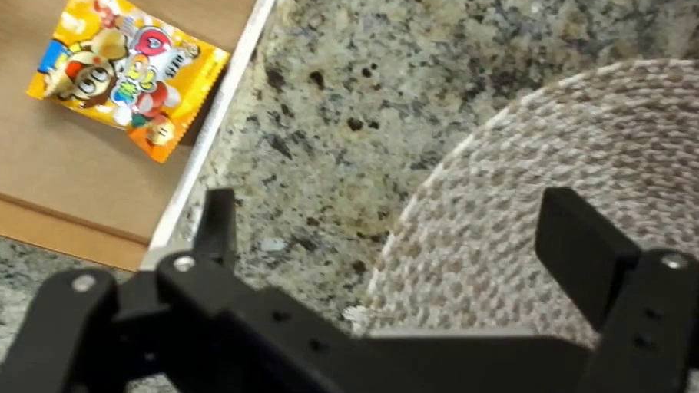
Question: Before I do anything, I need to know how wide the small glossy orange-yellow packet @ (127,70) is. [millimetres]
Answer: 109 mm.

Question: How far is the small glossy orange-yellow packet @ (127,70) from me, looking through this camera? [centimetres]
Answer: 38.9 cm.

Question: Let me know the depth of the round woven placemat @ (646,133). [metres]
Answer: 0.357 m.

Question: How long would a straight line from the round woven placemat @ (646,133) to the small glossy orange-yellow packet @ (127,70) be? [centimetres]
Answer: 34.2 cm.

